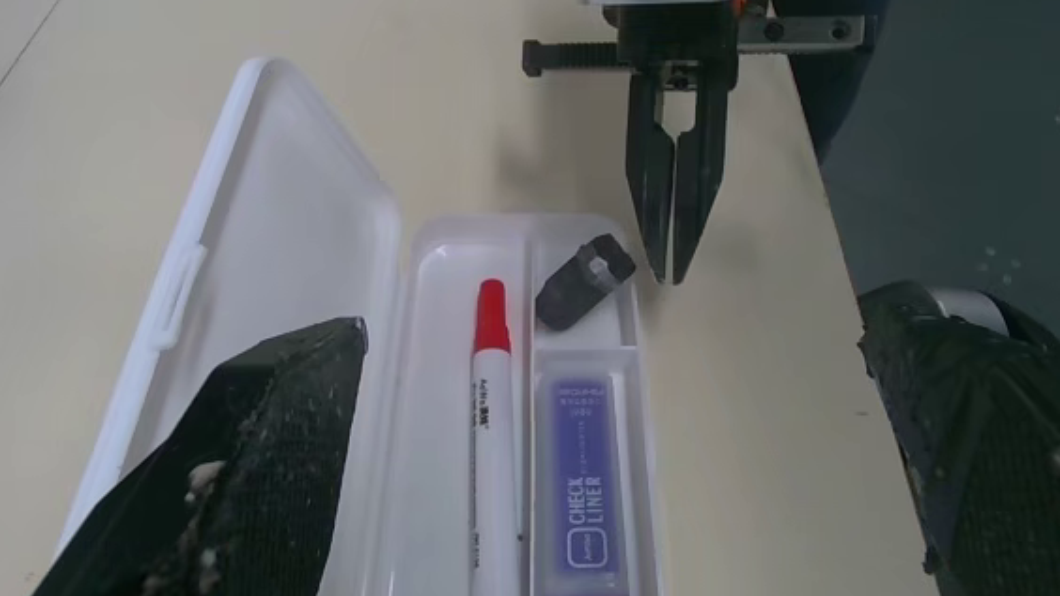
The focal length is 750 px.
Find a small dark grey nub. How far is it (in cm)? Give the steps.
Pixel: (585, 279)
Endpoints: (538, 320), (622, 247)
Apparent span = √((622 - 538)² + (320 - 247)²) = 111 px
True span ≈ 4.1 cm
Depth = focal length · true span / apparent span = 750 · 4.1 / 111 = 27.7 cm
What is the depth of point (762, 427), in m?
0.262
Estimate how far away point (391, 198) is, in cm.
28.4
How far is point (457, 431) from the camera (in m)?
0.256
